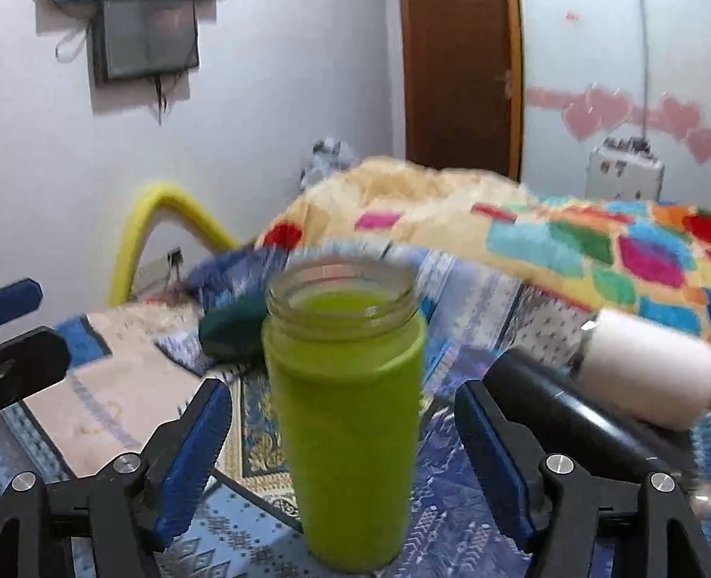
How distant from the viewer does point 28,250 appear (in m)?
0.843

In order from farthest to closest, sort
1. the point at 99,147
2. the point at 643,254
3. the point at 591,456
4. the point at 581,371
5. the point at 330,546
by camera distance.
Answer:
the point at 99,147
the point at 643,254
the point at 581,371
the point at 591,456
the point at 330,546

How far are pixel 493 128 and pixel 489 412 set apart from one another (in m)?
2.758

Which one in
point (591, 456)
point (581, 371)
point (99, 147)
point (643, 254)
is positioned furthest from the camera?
point (99, 147)

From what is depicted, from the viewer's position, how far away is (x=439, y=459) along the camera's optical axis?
0.265 meters

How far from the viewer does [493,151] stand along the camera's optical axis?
2491mm

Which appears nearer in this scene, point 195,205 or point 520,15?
point 195,205

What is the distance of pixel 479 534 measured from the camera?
7.99 inches

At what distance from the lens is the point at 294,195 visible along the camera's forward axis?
192.6 cm

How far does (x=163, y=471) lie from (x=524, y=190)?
3.740 ft

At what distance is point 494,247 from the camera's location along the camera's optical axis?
60.1 centimetres

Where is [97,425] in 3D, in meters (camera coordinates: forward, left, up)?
(0.288, 0.243, -0.130)

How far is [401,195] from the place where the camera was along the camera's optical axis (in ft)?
2.837

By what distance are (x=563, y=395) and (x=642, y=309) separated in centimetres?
42.5

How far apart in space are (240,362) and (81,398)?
182 mm

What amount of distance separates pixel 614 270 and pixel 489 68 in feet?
7.407

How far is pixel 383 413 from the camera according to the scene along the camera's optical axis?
127 mm

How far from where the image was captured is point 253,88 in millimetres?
1494

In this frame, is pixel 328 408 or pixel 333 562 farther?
pixel 333 562

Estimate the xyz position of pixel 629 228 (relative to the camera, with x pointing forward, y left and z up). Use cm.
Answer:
(68.6, -60.7, 13.3)

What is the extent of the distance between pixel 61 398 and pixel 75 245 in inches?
36.99

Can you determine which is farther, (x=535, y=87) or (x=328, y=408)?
(x=535, y=87)

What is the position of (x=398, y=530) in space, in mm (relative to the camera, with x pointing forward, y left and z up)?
(178, -25, -130)
